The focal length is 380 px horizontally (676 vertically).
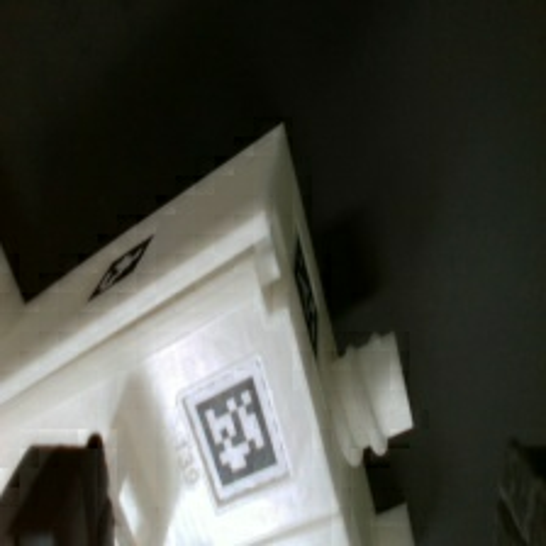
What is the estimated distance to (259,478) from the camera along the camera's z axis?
0.124 meters

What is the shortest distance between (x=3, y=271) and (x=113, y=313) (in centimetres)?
9.6

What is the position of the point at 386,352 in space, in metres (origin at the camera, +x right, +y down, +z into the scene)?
(0.039, 0.017, 0.137)

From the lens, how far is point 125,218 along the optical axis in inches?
6.73

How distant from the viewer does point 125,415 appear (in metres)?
0.124

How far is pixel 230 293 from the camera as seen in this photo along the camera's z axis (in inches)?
4.30

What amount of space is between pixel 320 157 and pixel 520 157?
0.076 meters

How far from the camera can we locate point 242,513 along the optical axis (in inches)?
5.05

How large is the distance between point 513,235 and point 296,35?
0.098 m

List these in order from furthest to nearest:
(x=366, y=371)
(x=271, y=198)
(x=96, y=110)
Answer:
(x=96, y=110), (x=366, y=371), (x=271, y=198)

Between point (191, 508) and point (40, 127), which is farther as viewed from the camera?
point (40, 127)

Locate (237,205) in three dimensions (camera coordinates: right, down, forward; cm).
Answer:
(-1.2, -1.1, 11.5)

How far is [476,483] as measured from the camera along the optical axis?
0.608 feet

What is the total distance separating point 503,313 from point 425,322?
0.104ft

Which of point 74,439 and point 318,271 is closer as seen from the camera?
point 74,439

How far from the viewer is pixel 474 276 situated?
161 millimetres

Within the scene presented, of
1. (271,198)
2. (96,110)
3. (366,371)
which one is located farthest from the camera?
(96,110)

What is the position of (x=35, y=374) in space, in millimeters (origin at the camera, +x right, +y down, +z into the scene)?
(-79, 19, 126)

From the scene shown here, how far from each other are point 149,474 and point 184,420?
0.73 inches

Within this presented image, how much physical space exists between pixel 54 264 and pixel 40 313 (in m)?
0.023

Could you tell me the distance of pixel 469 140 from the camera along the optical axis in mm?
149

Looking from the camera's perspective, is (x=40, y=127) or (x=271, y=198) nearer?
(x=271, y=198)

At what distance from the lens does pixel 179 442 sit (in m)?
0.124
